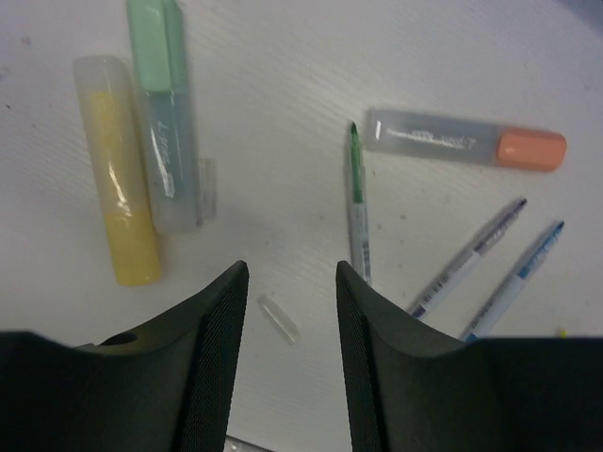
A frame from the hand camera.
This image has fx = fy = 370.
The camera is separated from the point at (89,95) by 18 centimeters.
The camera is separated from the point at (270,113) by 20 centimeters.
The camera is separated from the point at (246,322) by 23 centimeters.
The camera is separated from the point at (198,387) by 8 centimeters.
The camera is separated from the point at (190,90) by 19 centimeters.
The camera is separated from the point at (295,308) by 23 centimeters.
